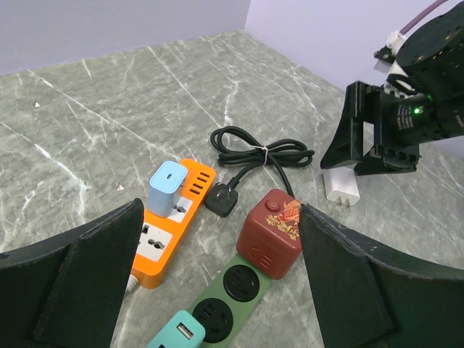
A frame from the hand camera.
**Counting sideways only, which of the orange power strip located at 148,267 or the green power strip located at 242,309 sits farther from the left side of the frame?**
the green power strip

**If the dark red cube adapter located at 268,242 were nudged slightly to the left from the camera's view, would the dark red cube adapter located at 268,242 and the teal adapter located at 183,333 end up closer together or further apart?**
closer together

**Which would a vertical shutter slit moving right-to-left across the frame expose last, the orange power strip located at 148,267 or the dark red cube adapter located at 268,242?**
the orange power strip

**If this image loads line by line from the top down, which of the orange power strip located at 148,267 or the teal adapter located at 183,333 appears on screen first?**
the orange power strip

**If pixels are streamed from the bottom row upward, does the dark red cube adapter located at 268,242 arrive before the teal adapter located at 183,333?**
no

